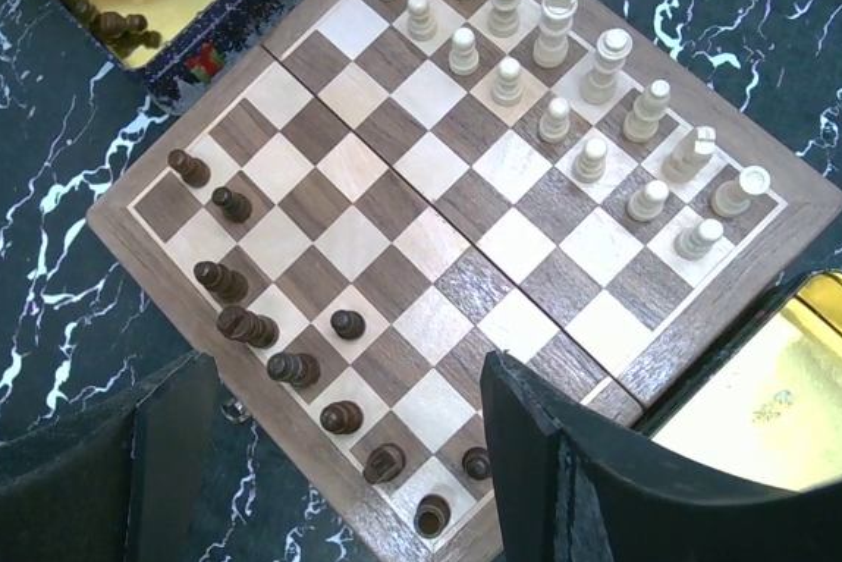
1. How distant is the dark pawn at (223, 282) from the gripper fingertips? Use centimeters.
18.3 cm.
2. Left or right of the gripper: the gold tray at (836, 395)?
Right, that's it.
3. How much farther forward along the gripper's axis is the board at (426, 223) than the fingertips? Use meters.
0.158 m more.
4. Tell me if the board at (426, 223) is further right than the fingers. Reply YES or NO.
YES
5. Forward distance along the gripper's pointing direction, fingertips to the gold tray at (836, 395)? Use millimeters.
Around 74 mm forward.
